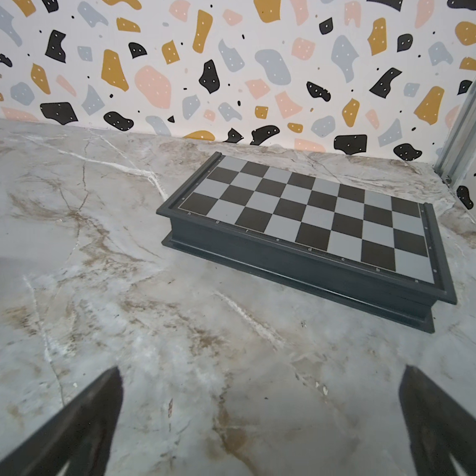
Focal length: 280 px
**Guess how far the checkered board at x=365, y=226 is from the lens.**
about 26.0 cm

**How much do the fingers need to go left or right to get in line with the checkered board?**
right: 9.2 cm

